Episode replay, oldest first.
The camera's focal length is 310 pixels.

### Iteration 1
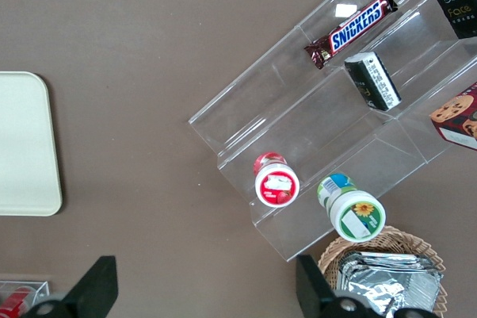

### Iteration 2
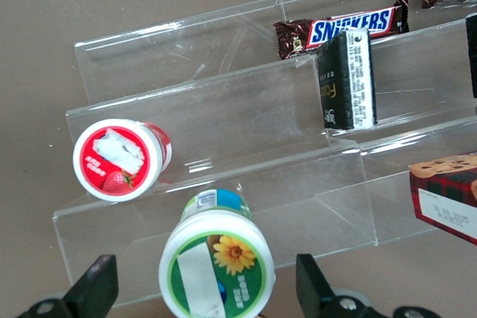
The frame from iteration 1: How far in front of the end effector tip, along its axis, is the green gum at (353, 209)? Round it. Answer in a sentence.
Measured along the approach axis, the fingertips are short of the green gum at (353, 209) by 16 cm.
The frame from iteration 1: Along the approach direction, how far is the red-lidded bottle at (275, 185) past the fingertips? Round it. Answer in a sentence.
Looking down the gripper's axis, the fingertips are behind the red-lidded bottle at (275, 185) by 23 cm.
